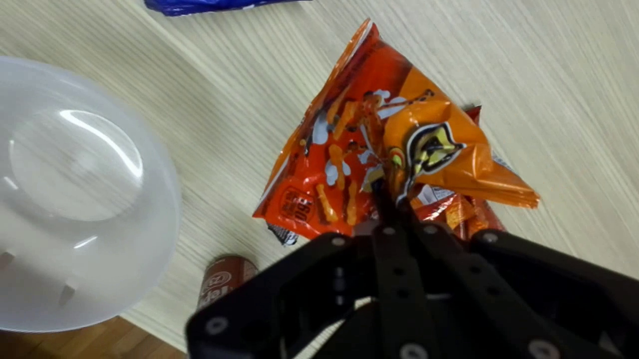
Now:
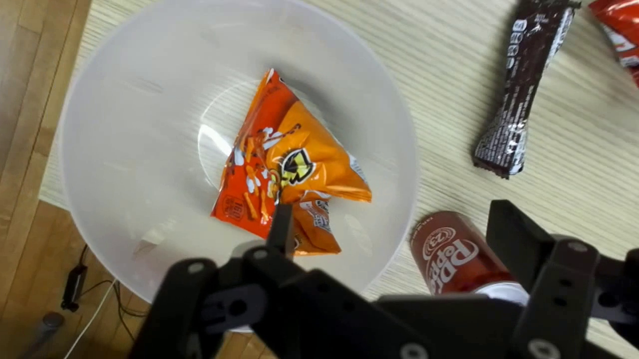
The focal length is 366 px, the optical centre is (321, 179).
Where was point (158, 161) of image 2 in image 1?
out of view
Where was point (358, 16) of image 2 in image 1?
[196, 77]
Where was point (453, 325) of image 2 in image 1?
on the gripper
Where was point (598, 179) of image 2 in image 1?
hidden
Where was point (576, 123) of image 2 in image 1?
hidden
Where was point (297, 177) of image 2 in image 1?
moved
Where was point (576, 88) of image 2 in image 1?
hidden
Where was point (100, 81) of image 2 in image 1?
out of view
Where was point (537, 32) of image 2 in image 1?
hidden
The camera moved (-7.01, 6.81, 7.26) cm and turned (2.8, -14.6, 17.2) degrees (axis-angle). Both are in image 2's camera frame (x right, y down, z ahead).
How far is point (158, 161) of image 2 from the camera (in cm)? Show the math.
Match in image 1: out of view, so can't triangulate
Depth ≈ 25.7 cm
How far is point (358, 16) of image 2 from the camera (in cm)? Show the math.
Match in image 1: (196, 77)
Lens distortion: small
With the camera's turn undone = (196, 77) rotated by (-2.8, 14.6, -17.2) degrees = (273, 126)
Disparity in y = 126 - 16 = 110 px
Pixels from centre = 126 - 179 = -53 px
Depth = (focal length * move down - pixels from centre * move ahead) / disparity = (366 * 6.81 - (-53) * 7.26) / 110 = (2492.46 - (-384.78)) / 110 = 2877.24 / 110 = 26.2 cm
